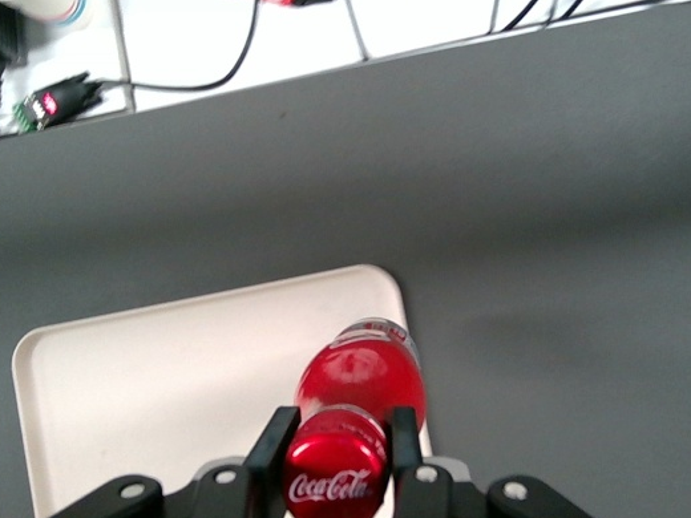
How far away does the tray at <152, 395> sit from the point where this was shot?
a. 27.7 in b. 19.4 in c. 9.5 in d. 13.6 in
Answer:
b. 19.4 in
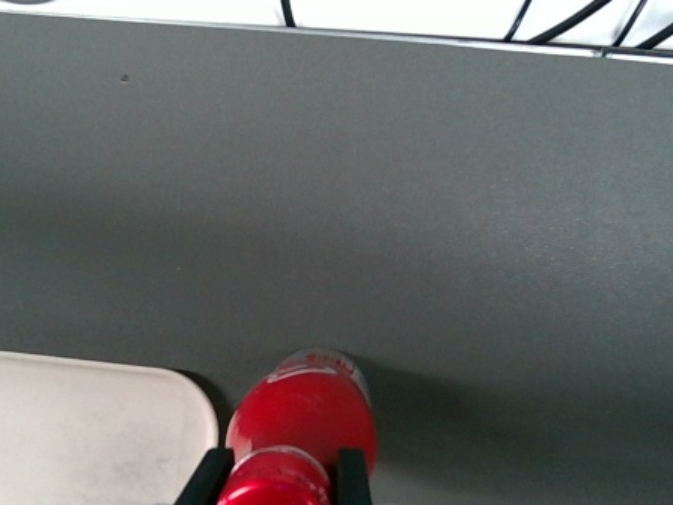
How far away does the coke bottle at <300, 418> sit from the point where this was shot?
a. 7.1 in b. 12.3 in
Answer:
a. 7.1 in
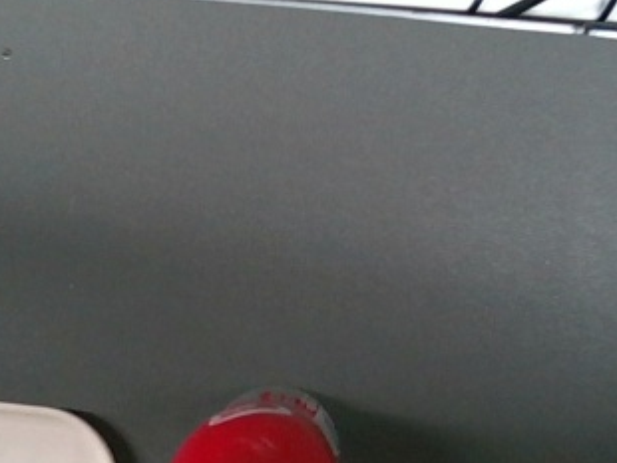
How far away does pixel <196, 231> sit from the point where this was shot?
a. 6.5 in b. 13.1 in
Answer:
b. 13.1 in
